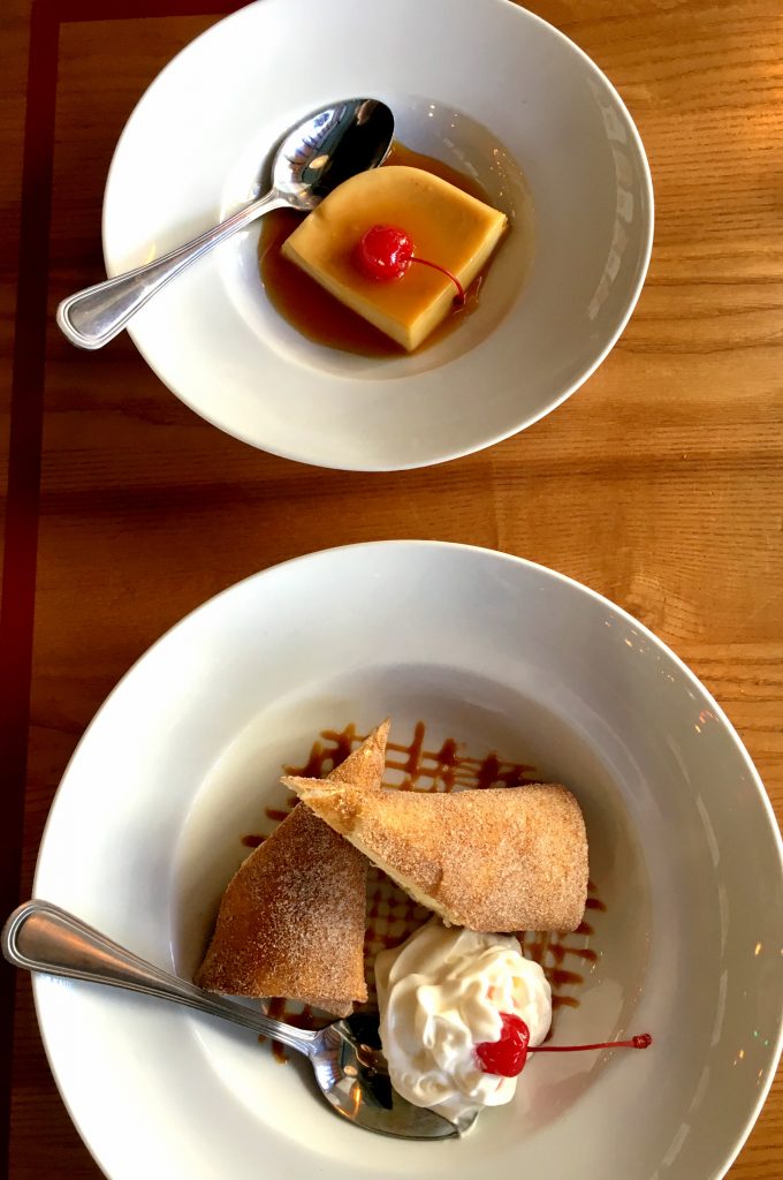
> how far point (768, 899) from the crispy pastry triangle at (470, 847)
Around 4.2 inches
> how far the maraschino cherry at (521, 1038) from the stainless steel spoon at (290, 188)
Around 13.5 inches
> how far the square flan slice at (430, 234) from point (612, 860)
Around 10.2 inches
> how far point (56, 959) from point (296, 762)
Around 4.5 inches
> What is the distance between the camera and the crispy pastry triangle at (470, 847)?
Around 19.9 inches
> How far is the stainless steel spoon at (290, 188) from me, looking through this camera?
Around 22.5 inches
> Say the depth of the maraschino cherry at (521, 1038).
Around 19.1 inches
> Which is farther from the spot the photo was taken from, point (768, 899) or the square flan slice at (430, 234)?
The square flan slice at (430, 234)
